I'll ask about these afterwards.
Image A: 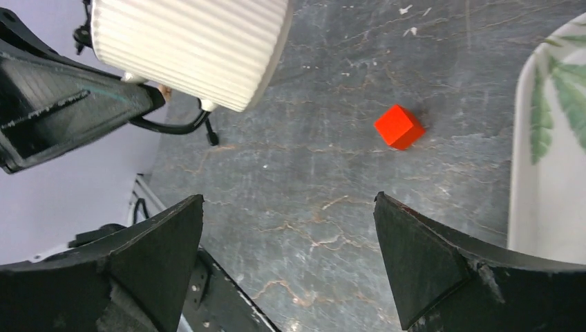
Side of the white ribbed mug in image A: left.
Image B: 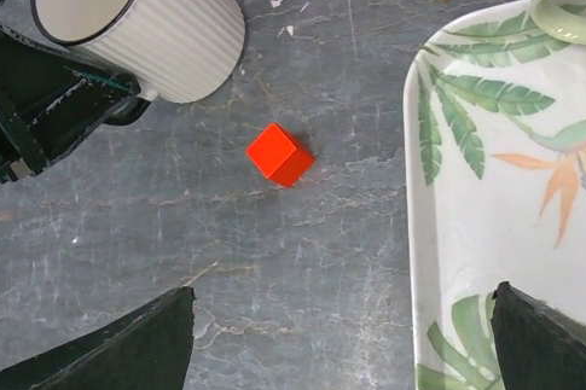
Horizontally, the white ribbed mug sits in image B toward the left.
